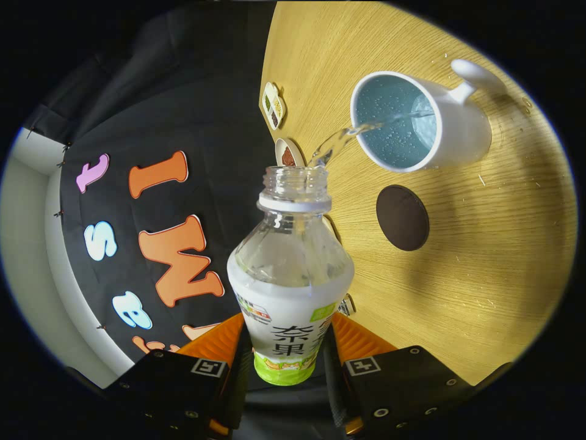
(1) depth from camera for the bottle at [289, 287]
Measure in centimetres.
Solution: Roughly 7.5 centimetres.
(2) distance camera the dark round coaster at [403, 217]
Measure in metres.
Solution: Depth: 0.287 metres.
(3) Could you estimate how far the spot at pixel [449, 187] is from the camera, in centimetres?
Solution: Roughly 19.2 centimetres from the viewpoint.
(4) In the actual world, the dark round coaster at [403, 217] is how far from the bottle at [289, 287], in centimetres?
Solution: About 27.9 centimetres.
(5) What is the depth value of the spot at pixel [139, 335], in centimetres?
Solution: The depth is 57.3 centimetres.
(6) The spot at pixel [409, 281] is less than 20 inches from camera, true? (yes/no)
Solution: Yes
